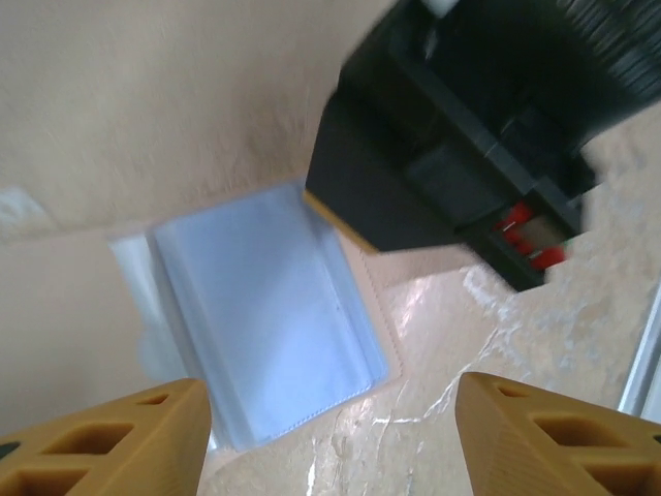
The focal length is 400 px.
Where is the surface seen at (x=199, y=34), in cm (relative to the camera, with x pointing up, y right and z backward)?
(9.3, -5.6, -17.6)

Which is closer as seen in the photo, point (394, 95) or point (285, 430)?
point (394, 95)

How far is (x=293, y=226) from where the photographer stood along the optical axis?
0.174 m

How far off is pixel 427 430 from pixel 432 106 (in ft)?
0.538

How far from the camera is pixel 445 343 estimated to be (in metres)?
0.195

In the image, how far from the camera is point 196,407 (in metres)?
0.087

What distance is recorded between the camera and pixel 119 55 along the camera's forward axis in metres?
0.167

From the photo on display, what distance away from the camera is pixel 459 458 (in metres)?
0.192

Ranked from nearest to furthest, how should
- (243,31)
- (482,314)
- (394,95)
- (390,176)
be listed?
(394,95) < (390,176) < (243,31) < (482,314)

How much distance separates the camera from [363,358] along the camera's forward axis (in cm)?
18.0

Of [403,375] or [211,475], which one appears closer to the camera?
[211,475]

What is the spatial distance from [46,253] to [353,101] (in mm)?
134

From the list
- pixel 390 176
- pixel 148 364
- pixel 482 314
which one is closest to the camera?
pixel 390 176

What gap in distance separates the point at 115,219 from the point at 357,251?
0.104 meters

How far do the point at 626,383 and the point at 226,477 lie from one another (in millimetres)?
216

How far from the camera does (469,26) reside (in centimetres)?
8.4

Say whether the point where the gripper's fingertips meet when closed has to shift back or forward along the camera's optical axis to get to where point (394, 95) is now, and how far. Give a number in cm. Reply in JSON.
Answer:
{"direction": "back", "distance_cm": 1.8}

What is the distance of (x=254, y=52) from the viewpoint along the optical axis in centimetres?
18.2

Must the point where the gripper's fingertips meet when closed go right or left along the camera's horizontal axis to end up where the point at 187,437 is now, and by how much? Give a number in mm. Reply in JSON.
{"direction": "left", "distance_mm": 29}

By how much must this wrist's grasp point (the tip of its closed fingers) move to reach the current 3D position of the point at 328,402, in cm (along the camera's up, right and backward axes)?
(-3.3, 0.0, -7.9)

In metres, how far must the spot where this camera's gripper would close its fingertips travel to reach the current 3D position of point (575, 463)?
0.051

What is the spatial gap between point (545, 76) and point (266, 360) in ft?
0.450

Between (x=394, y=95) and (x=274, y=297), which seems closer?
(x=394, y=95)

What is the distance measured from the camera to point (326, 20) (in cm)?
19.2

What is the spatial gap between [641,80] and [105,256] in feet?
0.572

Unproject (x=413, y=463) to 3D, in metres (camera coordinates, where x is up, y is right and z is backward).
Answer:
(-0.101, 0.041, -0.186)

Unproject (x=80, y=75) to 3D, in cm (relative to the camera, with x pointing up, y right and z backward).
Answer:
(6.9, -10.0, -16.2)
